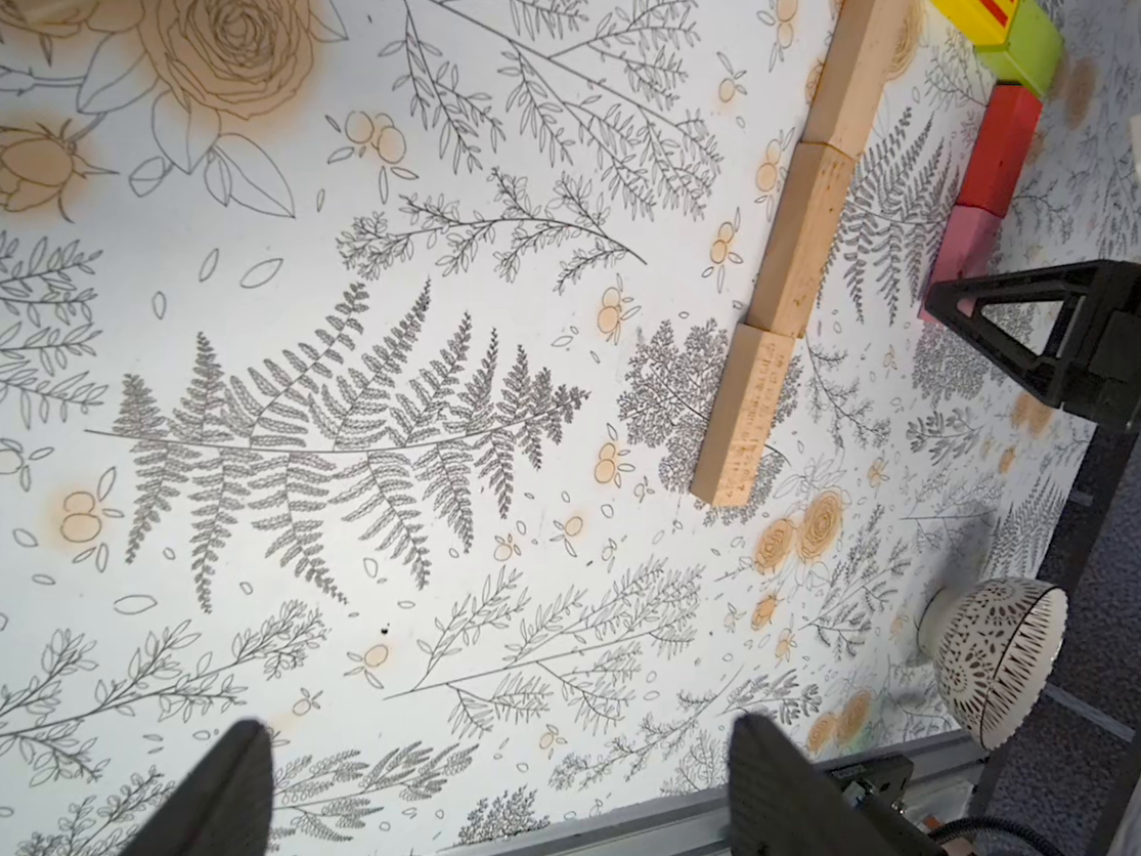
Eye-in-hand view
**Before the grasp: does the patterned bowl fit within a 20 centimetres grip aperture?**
Yes.

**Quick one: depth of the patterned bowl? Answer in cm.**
Roughly 44 centimetres.

